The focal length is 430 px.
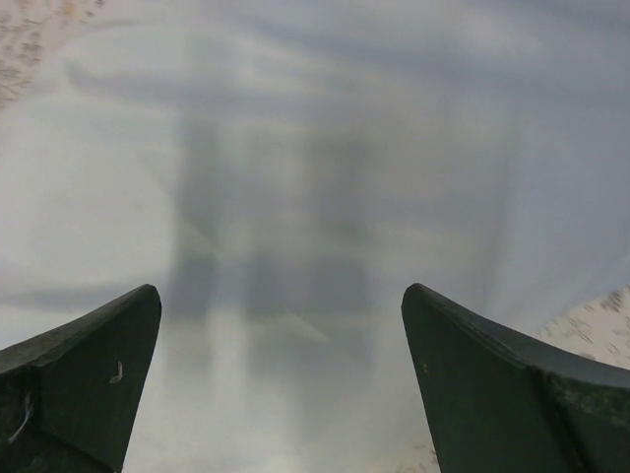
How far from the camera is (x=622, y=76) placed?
35.1 centimetres

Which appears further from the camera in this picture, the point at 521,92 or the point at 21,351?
the point at 521,92

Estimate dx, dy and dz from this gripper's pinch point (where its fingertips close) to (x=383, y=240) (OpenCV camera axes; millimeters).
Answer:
(69, -16, 216)

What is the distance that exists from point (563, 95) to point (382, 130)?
14.4cm

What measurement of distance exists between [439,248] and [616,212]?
134mm

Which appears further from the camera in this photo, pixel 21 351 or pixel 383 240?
pixel 383 240

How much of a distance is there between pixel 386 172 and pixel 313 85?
103mm

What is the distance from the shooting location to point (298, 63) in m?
0.387

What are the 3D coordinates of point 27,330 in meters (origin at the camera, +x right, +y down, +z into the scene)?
(-0.143, 0.047, 0.199)

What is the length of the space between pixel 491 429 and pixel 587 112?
0.345 meters

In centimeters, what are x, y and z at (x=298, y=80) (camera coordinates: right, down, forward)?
(-1.6, -14.1, 38.5)

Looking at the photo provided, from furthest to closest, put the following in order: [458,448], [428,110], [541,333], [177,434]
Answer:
[428,110] > [541,333] > [177,434] > [458,448]

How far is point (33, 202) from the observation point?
204 mm

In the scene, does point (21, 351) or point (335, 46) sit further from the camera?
point (335, 46)

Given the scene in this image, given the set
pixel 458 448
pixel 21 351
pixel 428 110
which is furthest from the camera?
pixel 428 110

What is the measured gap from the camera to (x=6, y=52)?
0.433m

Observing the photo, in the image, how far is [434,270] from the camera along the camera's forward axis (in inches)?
14.06

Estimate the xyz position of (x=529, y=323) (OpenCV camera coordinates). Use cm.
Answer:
(16.7, 6.8, 34.5)

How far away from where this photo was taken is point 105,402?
100 millimetres

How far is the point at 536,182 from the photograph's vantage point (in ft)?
1.156

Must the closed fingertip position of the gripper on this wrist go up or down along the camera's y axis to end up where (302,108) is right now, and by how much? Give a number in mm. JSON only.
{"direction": "up", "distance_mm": 134}

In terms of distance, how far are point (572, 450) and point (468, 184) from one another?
31.6cm

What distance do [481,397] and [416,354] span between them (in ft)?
0.148

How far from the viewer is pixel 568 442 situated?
0.066 metres

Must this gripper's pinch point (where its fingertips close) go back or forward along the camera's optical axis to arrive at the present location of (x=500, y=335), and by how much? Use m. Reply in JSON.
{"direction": "back", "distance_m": 0.050}

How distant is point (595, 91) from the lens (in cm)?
35.2

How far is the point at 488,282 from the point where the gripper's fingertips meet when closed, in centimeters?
25.3
